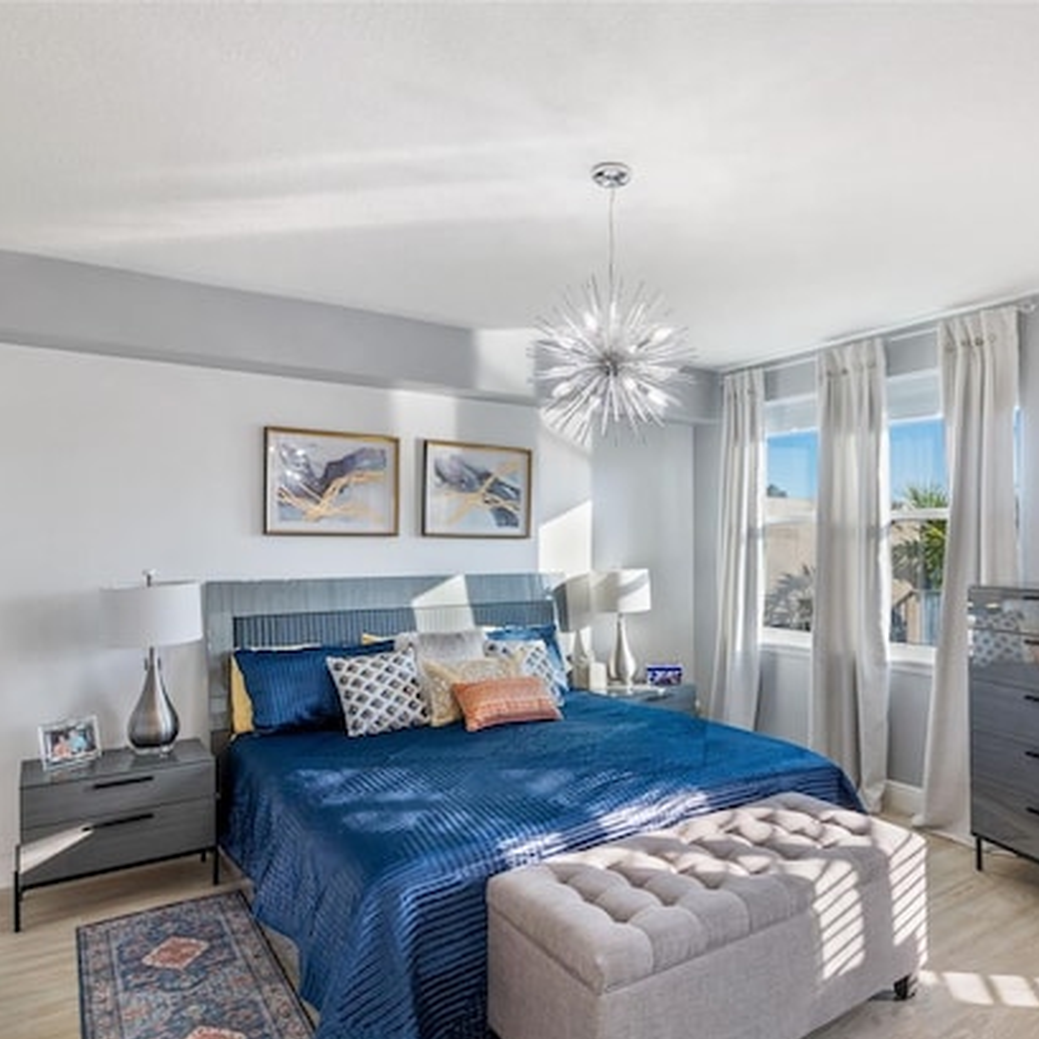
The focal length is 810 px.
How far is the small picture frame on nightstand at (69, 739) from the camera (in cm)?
325.8
